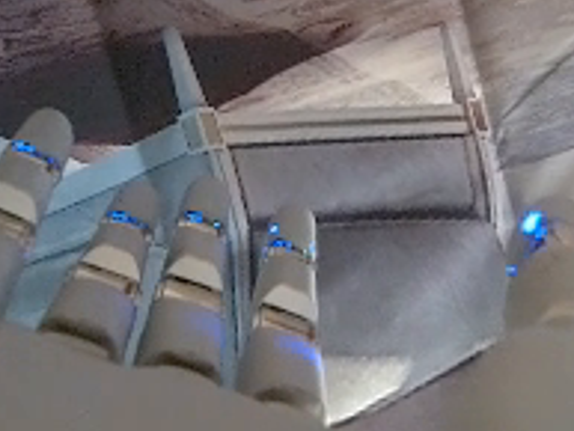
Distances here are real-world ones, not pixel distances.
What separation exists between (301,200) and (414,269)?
91 millimetres

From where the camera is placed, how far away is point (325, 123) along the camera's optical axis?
45.0 centimetres

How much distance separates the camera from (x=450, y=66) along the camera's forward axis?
0.444 metres

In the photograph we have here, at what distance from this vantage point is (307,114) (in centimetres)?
45.0

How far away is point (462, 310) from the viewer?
1.525 feet

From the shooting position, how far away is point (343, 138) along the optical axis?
0.451m

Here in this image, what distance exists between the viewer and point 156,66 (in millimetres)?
455

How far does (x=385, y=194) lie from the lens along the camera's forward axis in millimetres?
459

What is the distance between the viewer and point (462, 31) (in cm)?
44.2

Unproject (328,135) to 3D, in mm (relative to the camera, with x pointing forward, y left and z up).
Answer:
(452, -28, 51)

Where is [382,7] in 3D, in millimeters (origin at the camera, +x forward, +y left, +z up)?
(441, -63, 129)

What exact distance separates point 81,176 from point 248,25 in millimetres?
154

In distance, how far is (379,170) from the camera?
0.455 m

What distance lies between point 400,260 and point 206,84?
17.6 cm

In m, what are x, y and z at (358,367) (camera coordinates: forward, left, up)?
(0.475, -0.051, -0.101)
